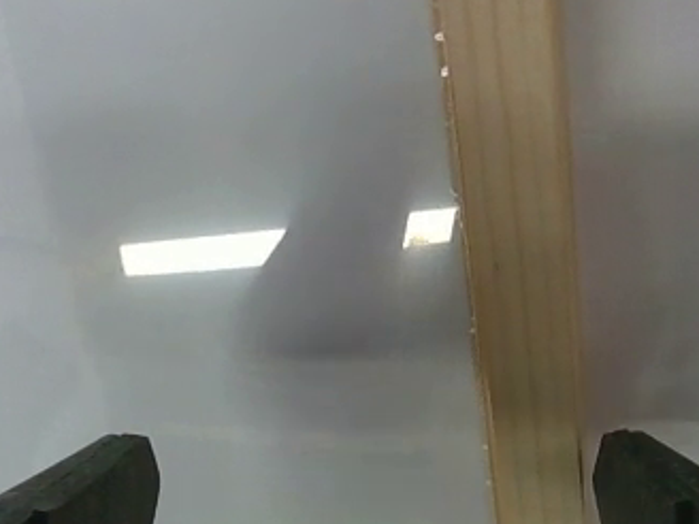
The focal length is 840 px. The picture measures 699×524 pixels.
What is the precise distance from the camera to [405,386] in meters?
0.170

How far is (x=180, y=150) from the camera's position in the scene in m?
0.164

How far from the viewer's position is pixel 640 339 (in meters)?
0.152

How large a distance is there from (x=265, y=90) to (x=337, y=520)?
97 millimetres

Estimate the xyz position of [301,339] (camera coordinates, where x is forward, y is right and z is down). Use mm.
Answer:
(173, -10, 16)

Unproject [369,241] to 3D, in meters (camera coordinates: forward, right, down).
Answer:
(0.160, 0.004, -0.004)

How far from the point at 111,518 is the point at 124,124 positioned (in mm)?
75

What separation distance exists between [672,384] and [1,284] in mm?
143

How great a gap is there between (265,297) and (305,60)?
48 mm

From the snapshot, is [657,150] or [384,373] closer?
[657,150]

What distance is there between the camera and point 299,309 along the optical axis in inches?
6.70

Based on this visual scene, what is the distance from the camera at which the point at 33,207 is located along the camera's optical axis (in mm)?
178

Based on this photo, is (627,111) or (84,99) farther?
(84,99)

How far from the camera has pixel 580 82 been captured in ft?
0.456

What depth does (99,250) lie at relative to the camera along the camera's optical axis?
0.583 ft

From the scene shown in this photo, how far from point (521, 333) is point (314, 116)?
5.3cm

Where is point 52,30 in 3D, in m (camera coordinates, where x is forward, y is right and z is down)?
(0.162, -0.054, -0.042)

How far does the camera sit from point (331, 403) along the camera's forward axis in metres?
0.177

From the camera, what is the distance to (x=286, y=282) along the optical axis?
16.8 centimetres

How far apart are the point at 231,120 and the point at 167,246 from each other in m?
0.031

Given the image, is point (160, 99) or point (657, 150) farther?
point (160, 99)
